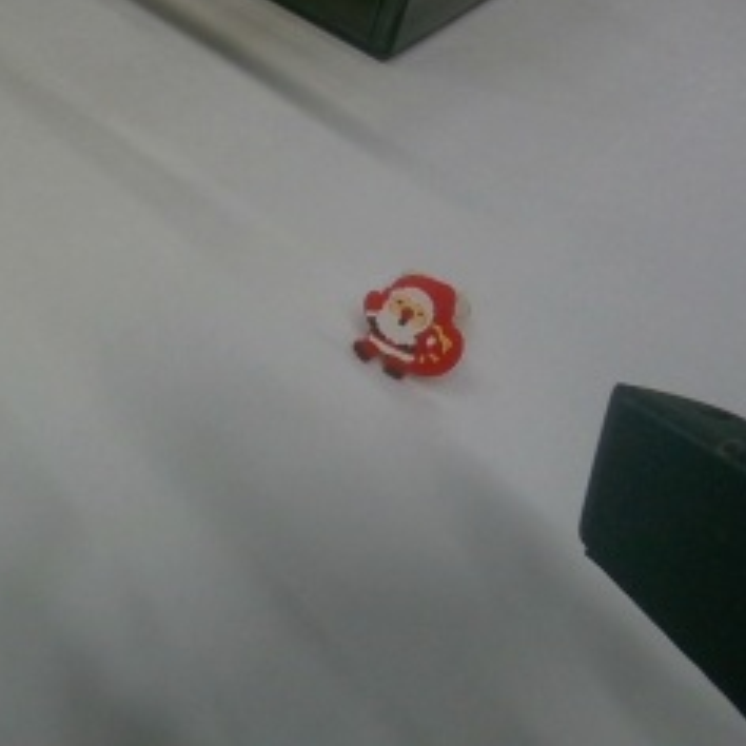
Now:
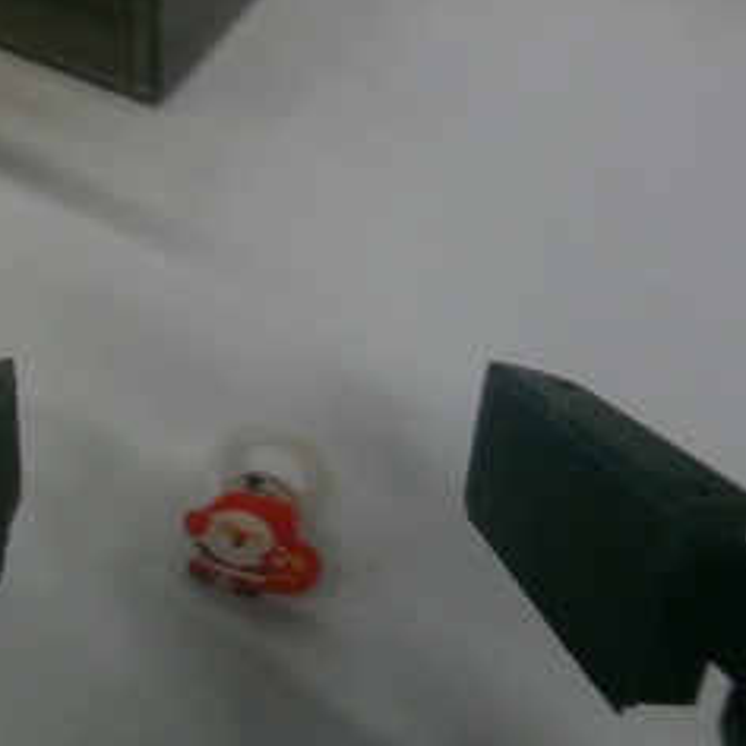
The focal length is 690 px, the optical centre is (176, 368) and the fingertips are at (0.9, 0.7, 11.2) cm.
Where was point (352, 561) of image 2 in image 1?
[480, 378]
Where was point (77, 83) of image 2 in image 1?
[325, 35]
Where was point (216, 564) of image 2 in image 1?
[379, 341]
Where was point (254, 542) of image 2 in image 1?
[417, 319]
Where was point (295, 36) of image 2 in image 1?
[509, 39]
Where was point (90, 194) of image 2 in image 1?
[321, 107]
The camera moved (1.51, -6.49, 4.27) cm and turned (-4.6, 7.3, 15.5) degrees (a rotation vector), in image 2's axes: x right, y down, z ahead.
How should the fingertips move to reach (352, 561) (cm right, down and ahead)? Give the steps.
Match in image 1: (480, 378)
Lens distortion: small
With the camera's turn undone = (480, 378) rotated by (4.6, -7.3, -15.5) degrees = (367, 257)
Disparity in y = 257 - 561 = -304 px
Pixels from centre = 257 - 368 = -111 px
Depth = (focal length * move down - pixels from centre * move ahead) / disparity = (690 * (-6.49) - (-111) * 4.27) / (-304) = (-4478.1 - (-473.97)) / (-304) = -4004.13 / (-304) = 13.2 cm
Right of the camera = (x - centre x) * depth / focal length = (352 - 176) * 13.2 / 690 = 3.4 cm
Down from the camera = (y - centre y) * depth / focal length = (561 - 368) * 13.2 / 690 = 3.7 cm
Offset = (right, down, depth) - fingertips = (3.4, 3.7, 13.2) - (0.9, 0.7, 11.2) = (2.5, 3.0, 2.0) cm
Between the fingers? no
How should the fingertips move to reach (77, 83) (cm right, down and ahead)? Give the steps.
Match in image 1: (325, 35)
Lens distortion: small
With the camera's turn undone = (325, 35) rotated by (4.6, -7.3, -15.5) degrees = (136, -49)
Disparity in y = -49 - 83 = -132 px
Pixels from centre = -49 - 368 = -417 px
Depth = (focal length * move down - pixels from centre * move ahead) / disparity = (690 * (-6.49) - (-417) * 4.27) / (-132) = (-4478.1 - (-1780.59)) / (-132) = -2697.51 / (-132) = 20.4 cm
Right of the camera = (x - centre x) * depth / focal length = (77 - 176) * 20.4 / 690 = -2.9 cm
Down from the camera = (y - centre y) * depth / focal length = (83 - 368) * 20.4 / 690 = -8.4 cm
Offset = (right, down, depth) - fingertips = (-2.9, -8.4, 20.4) - (0.9, 0.7, 11.2) = (-3.8, -9.1, 9.2) cm
Between the fingers? no
